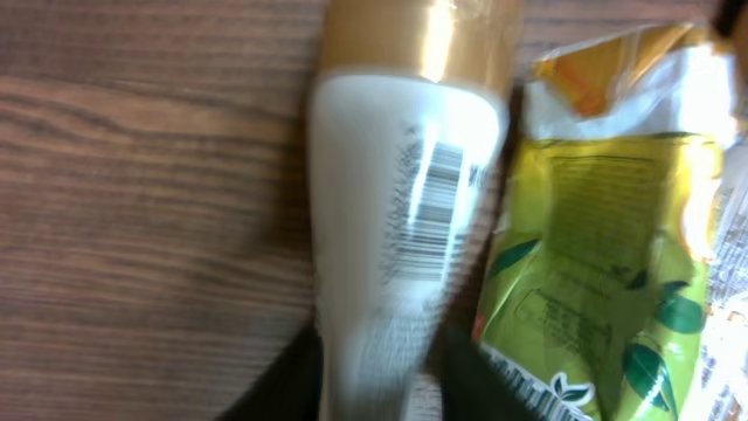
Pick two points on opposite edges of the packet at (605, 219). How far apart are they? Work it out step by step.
Actual span ~ 5.5 cm
Opposite edges: (507, 201), (712, 239)
Span in the image = sqrt((712 - 507)**2 + (239 - 201)**2) = 208 px
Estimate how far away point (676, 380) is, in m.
0.076
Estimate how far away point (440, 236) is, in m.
0.087
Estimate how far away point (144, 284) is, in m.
0.129
